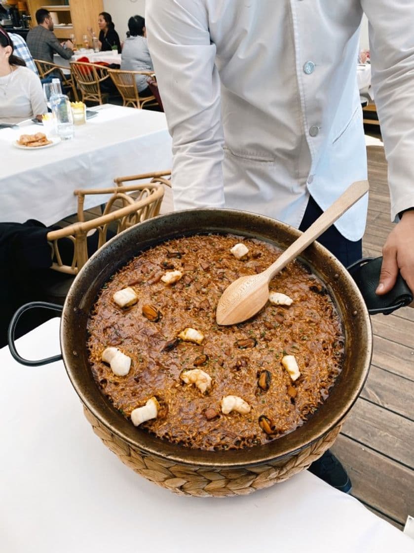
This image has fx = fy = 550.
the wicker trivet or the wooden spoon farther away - the wooden spoon
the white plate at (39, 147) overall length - 15 cm
